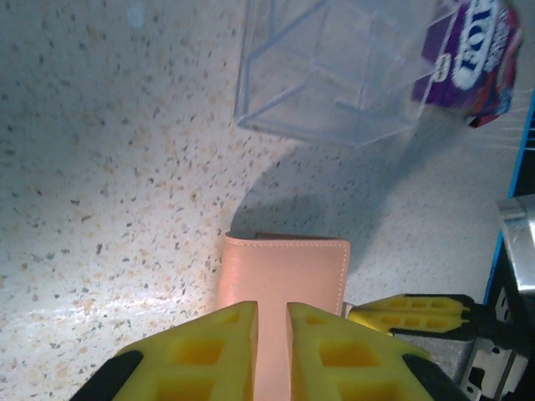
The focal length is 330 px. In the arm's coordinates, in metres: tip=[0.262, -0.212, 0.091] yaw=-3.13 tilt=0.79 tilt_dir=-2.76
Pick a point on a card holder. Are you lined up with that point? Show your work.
Card holder: pixel (284, 271)
Spot straight below the gripper: (154, 246)
Offset right in the image: about 0.057 m
Offset up in the image: about -0.020 m
Image right, in the arm's axes = (cos(yaw), sin(yaw)) = (cos(-3.13), sin(-3.13)) = (-1.000, -0.012)
Image up, in the arm's axes = (-sin(yaw), cos(yaw)) = (0.012, -1.000)
Move = offset right * image right + offset up * image up = 0.057 * (-1.000, -0.012) + (-0.020) * (0.012, -1.000) = (-0.057, 0.019) m
New position = tip + move = (0.262, -0.212) + (-0.057, 0.019) = (0.205, -0.193) m
Distance to move = sqrt((-0.057)^2 + 0.019^2) = 0.060 m
Lined up (within 0.02 m)? 0.060 >= 0.02, so no
